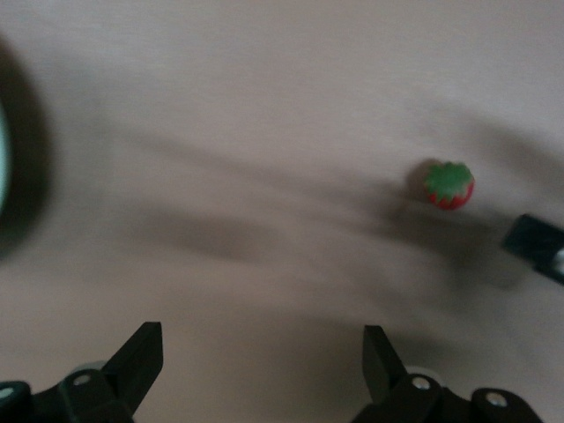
[INFO] the strawberry seen at 449,181 camera range: 22.9 cm
